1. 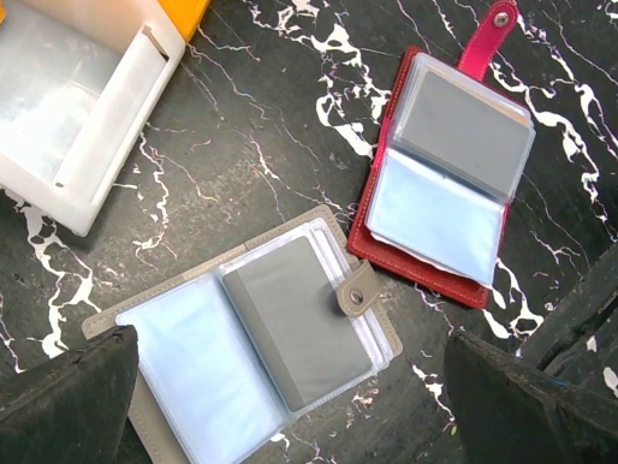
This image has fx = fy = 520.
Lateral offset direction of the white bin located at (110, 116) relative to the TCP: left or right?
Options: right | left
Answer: left
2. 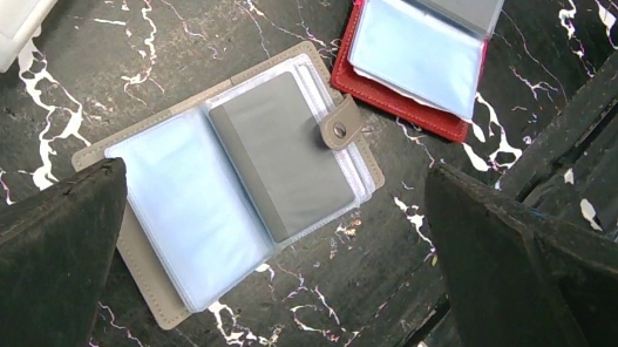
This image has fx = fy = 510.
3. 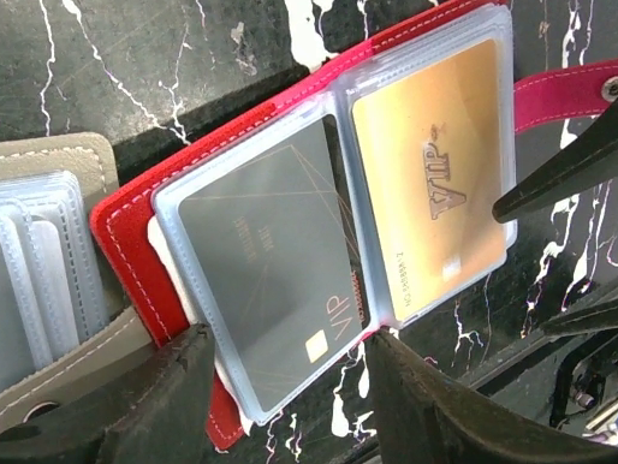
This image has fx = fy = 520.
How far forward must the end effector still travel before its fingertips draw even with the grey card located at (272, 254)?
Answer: 1.9 centimetres
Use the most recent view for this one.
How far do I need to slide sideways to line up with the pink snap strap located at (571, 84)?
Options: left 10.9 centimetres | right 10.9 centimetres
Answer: right 10.9 centimetres
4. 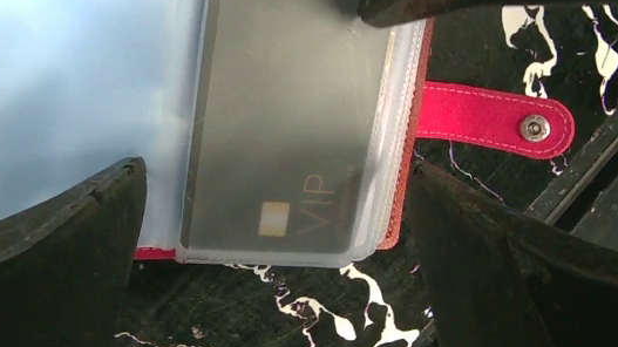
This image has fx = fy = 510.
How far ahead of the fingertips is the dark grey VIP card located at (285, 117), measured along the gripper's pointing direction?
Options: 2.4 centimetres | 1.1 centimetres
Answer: 1.1 centimetres
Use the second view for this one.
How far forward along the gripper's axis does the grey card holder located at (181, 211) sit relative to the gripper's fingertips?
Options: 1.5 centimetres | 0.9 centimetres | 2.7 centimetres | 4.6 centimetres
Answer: 4.6 centimetres
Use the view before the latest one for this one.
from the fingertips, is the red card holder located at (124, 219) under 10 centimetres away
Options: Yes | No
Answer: Yes
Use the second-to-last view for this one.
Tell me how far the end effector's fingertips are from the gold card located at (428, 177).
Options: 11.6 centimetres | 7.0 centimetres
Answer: 7.0 centimetres
